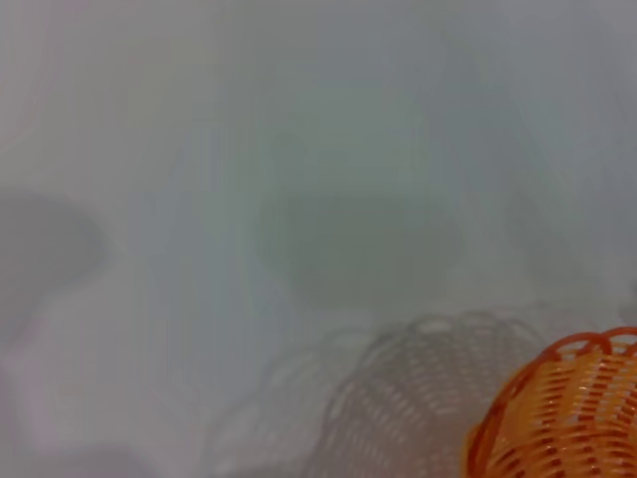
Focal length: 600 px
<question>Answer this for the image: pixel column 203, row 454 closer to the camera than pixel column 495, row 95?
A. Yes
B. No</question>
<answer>A.</answer>
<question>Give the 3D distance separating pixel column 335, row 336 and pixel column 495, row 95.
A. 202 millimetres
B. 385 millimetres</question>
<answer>A.</answer>
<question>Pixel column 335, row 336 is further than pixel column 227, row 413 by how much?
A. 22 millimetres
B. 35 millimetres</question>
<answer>B.</answer>
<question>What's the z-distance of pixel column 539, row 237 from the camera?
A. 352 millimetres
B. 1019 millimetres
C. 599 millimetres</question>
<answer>A.</answer>
